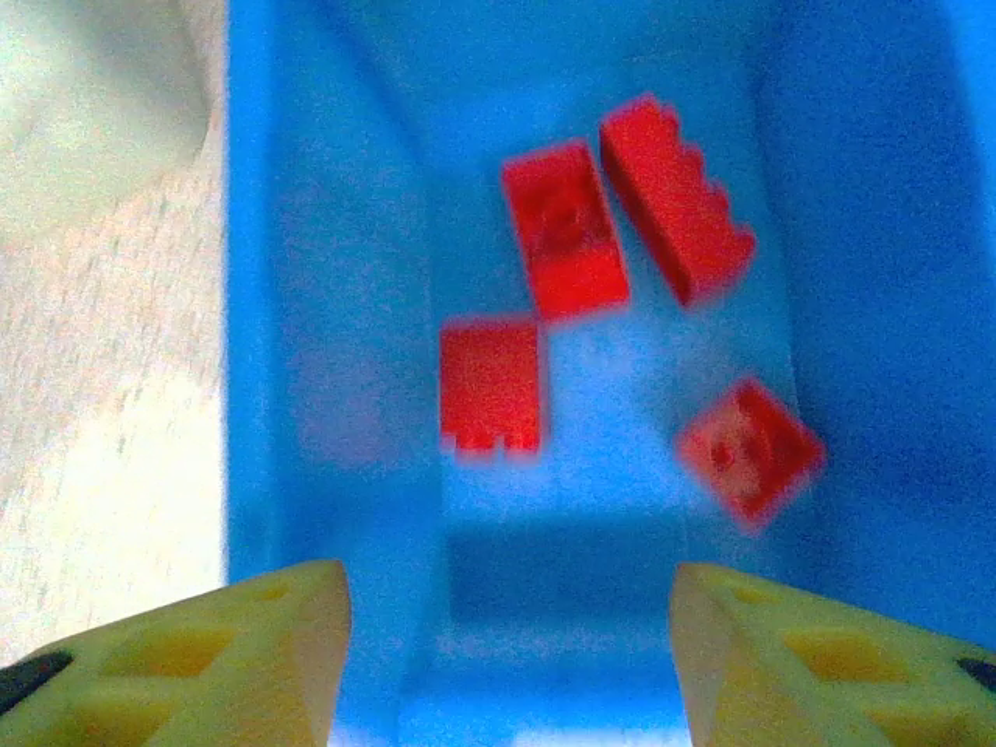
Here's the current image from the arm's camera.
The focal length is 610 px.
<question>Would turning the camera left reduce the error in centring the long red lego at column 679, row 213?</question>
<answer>No.</answer>
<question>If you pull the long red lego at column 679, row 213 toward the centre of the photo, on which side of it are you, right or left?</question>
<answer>Left.</answer>
